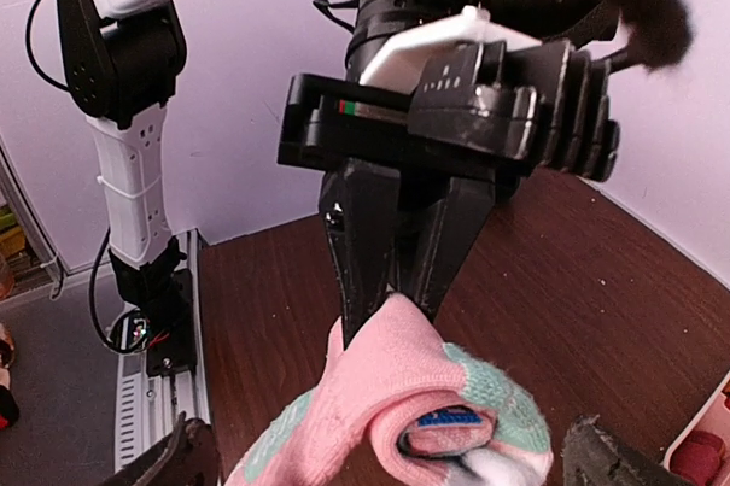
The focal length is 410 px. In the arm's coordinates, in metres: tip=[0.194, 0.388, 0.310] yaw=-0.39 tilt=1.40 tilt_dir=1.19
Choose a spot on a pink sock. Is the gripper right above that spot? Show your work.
Pink sock: pixel (404, 387)
Going straight down, the gripper lands at: (389, 446)
Error right in the image ≈ 0.004 m
Error up in the image ≈ 0.010 m
Image right, in the arm's axes = (cos(yaw), sin(yaw)) = (cos(-0.39), sin(-0.39)) = (0.925, -0.380)
Image up, in the arm's axes = (-sin(yaw), cos(yaw)) = (0.380, 0.925)
Move = error right · image right + error up · image up = 0.004 · (0.925, -0.380) + 0.010 · (0.380, 0.925) = (0.007, 0.008) m
Target = tip + move = (0.194, 0.388) + (0.007, 0.008) = (0.201, 0.396) m
Distance to move = √(0.007² + 0.008²) = 0.011 m
Lined up (within 0.02 m)? 0.011 < 0.02, so yes
